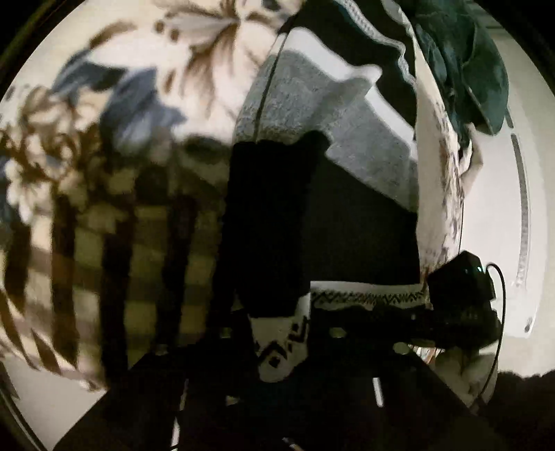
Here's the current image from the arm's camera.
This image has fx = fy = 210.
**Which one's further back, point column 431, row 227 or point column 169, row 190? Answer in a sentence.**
That's point column 431, row 227.

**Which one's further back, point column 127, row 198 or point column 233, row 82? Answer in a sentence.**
That's point column 233, row 82.

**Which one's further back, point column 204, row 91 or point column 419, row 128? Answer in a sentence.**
That's point column 419, row 128.

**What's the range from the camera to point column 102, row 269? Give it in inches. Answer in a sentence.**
Its depth is about 3.3 inches.

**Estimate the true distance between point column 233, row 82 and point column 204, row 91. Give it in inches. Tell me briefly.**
Around 0.8 inches.

